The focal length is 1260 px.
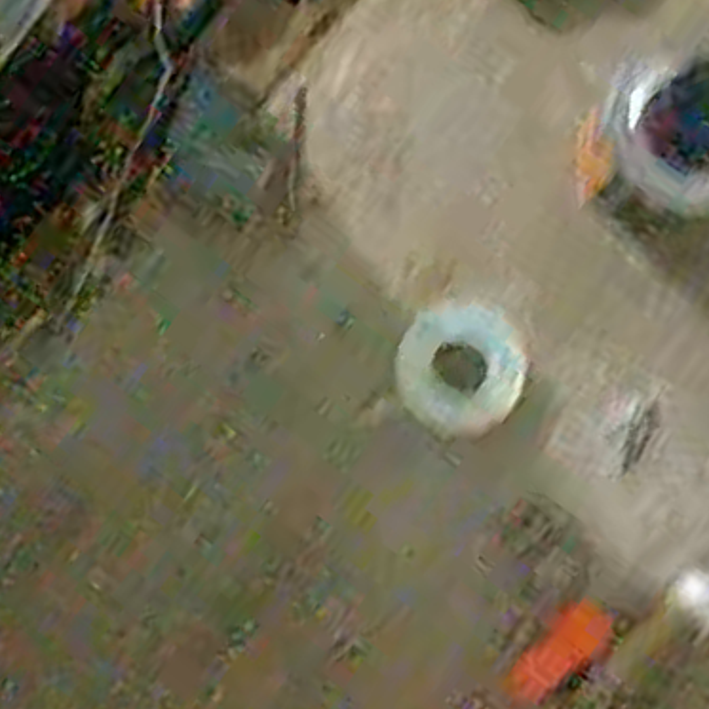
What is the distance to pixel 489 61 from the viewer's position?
582mm

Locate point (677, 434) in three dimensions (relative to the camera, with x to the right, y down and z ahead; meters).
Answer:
(0.138, 0.033, 0.558)

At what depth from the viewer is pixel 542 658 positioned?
560 millimetres

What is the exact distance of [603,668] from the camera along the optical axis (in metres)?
0.554

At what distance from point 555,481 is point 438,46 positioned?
8.10 inches

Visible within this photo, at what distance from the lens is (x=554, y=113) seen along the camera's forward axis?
571mm

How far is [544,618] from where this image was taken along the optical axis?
0.561m

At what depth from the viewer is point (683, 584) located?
0.546 m

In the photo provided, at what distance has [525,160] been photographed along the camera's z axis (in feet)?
1.880

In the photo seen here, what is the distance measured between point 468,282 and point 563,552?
0.404ft

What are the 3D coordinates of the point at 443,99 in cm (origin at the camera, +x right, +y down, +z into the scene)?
(4.2, -11.9, 58.2)

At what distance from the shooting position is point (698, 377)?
0.560 meters

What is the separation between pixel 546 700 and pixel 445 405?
0.429 feet

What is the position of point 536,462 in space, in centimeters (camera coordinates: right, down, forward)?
(7.8, 4.6, 55.8)

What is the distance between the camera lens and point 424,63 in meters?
0.584

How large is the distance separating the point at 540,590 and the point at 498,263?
0.143 metres

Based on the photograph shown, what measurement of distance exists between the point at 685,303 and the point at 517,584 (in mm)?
142

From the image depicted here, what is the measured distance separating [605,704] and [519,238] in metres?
0.201
